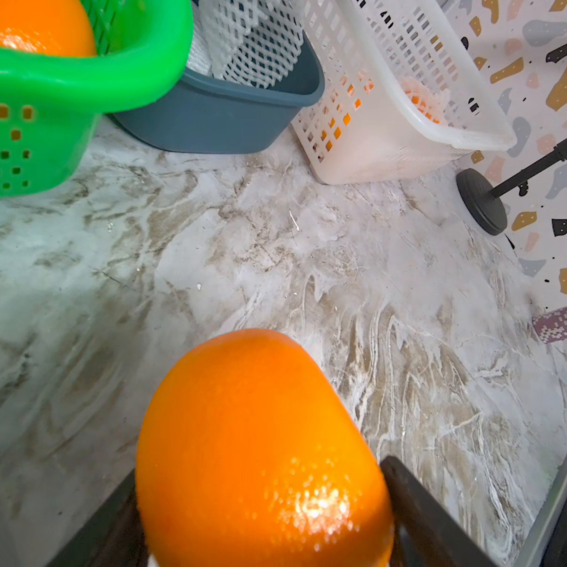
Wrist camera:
**Distance from the end of the fingers to the orange, please. Measure in millimetres.**
32 mm

